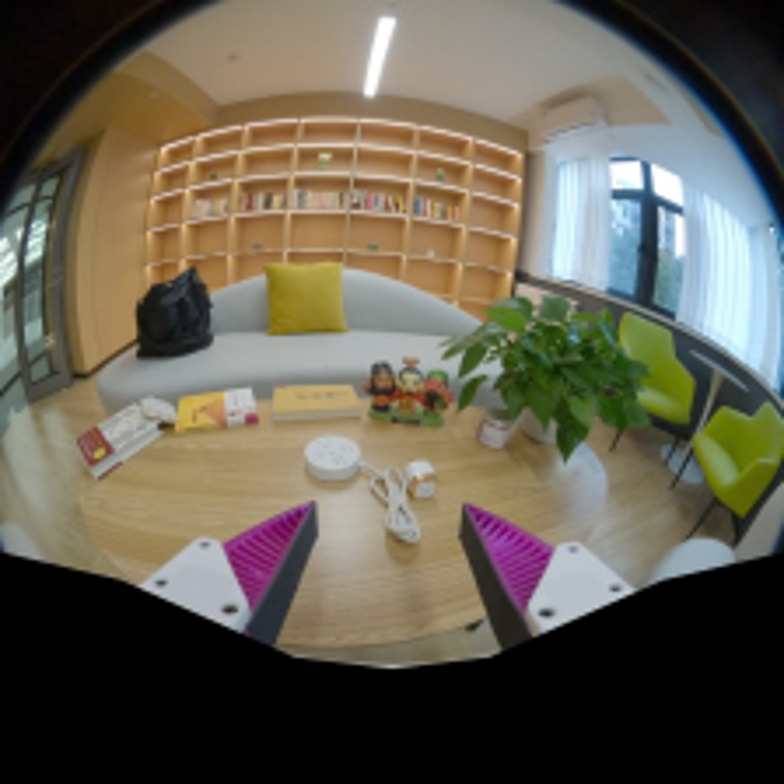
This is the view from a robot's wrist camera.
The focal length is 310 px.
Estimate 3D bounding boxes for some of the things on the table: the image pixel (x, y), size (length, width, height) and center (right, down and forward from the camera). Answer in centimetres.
1. white power cable: [386, 488]; [16.3, 6.4, 3.1]; [0.5, 16.7, 45.4] cm

